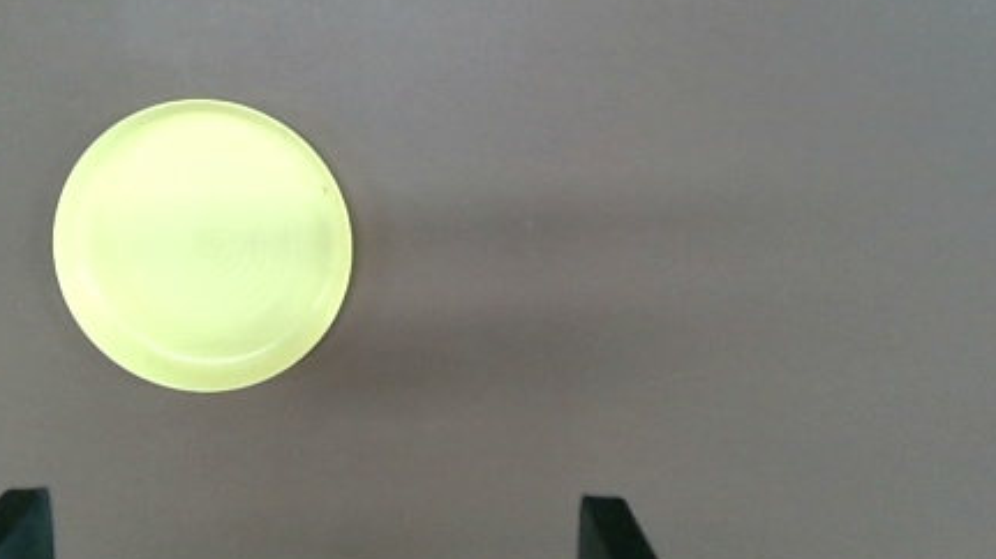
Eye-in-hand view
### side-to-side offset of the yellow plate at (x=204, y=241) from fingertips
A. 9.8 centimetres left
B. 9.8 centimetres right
A

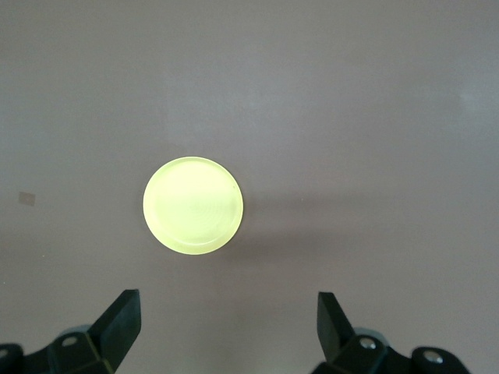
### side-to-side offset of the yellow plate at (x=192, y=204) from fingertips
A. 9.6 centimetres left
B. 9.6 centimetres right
A

